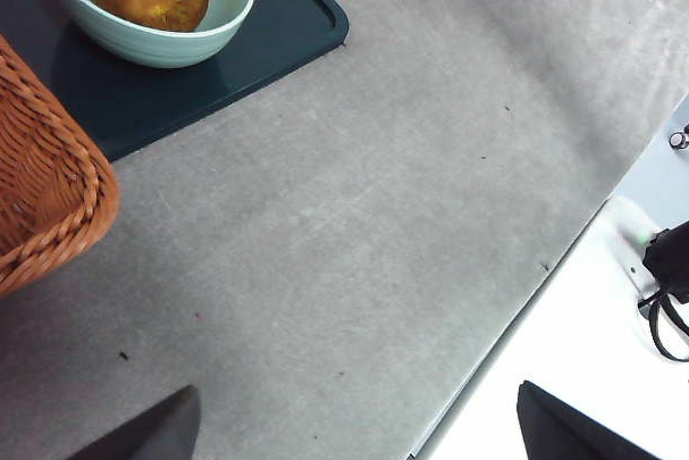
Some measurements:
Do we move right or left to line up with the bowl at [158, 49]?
My answer: left.
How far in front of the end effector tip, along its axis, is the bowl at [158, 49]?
Still 225 mm.
